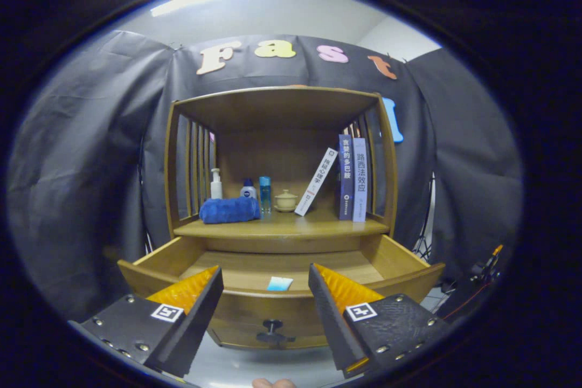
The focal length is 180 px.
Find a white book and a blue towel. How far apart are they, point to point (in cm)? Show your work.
White book: pixel (331, 154), depth ≈ 49.6 cm
Blue towel: pixel (235, 209), depth ≈ 48.1 cm
Difference in the image plane ≈ 33.9 cm
Depth difference = 49.6 - 48.1 = 1.5 cm
Straight-line distance = sqrt(difference in the image plane^2 + depth difference^2) = sqrt(33.9^2 + 1.5^2) = 33.9 cm
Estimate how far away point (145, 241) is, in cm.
64.9
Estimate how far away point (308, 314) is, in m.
0.169
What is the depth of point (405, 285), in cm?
15.3
